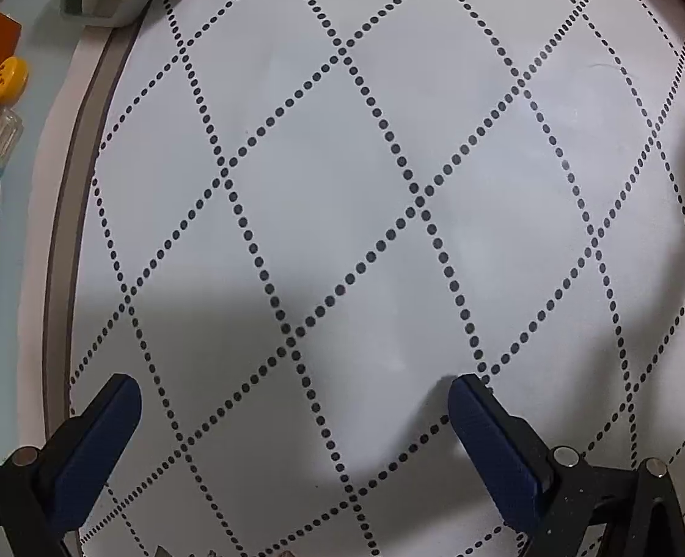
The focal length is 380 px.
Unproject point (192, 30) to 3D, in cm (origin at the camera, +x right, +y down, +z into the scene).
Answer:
(-6.2, -10.9, 12.8)

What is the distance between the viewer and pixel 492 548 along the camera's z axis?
0.119 m

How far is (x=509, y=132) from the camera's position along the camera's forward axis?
11.8 cm

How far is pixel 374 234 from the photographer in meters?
0.123

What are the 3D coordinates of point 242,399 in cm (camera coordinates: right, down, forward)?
(-3.6, 4.4, 12.8)

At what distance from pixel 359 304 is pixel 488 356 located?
48 millimetres

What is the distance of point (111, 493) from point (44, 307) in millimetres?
98

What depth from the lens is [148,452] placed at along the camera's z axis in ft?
0.436

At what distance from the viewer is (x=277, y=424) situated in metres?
0.127

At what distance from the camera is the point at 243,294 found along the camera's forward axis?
128mm

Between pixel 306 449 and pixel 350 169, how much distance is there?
0.100 m

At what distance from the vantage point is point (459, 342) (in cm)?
12.1

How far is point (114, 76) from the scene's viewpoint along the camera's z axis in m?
0.132

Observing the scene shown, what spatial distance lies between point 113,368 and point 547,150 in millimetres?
192

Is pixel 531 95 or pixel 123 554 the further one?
pixel 123 554

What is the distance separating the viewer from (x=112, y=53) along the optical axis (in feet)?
0.434

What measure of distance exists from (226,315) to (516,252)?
4.07 inches

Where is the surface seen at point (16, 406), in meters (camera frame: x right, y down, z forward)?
(-0.185, 0.078, 0.147)

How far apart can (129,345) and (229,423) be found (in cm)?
5.2
